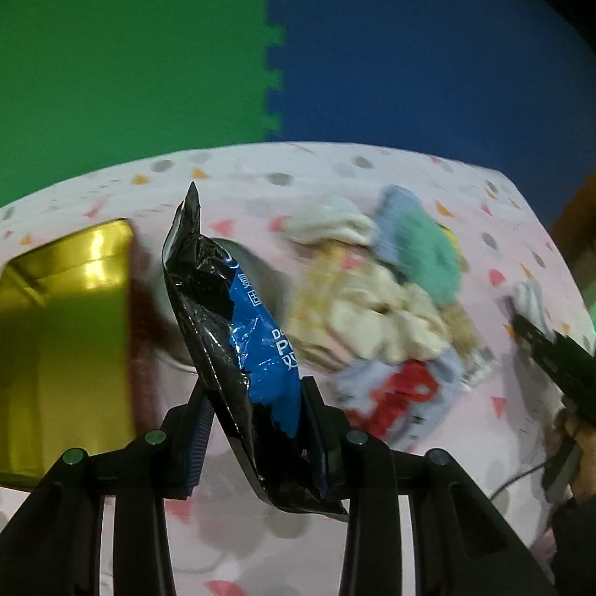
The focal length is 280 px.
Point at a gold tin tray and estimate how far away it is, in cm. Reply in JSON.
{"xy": [53, 389], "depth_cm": 20.5}
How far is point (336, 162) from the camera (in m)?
0.354
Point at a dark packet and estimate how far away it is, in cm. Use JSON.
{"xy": [241, 355], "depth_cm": 10.4}
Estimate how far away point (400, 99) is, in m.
0.312
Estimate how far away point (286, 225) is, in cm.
26.5
